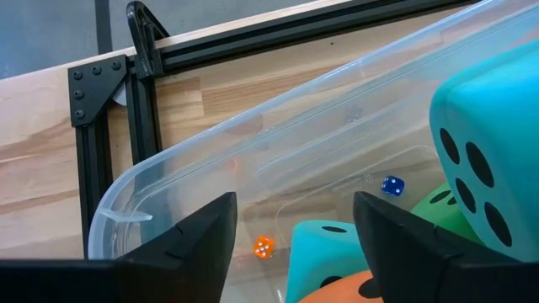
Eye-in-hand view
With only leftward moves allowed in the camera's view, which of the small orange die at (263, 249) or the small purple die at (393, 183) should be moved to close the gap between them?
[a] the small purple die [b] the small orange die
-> a
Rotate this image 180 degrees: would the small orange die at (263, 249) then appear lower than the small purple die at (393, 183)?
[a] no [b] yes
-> a
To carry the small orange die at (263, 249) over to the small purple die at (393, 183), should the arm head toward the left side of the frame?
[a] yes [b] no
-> b
